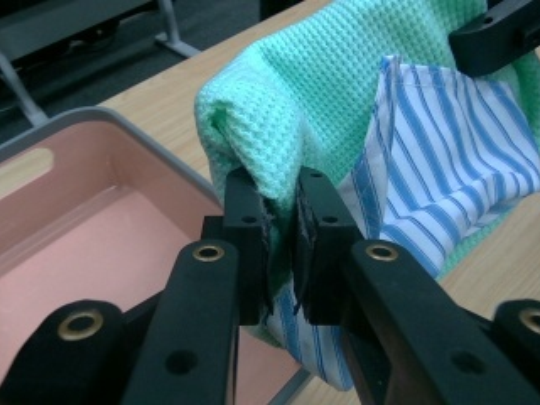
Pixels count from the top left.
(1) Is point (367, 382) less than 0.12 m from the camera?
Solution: yes
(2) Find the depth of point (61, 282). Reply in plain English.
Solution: About 0.284 m from the camera.
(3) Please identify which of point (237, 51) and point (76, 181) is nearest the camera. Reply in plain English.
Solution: Point (76, 181) is nearer the lens.
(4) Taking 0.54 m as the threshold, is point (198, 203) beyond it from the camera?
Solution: no
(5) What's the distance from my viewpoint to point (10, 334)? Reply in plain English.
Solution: Around 0.257 m.
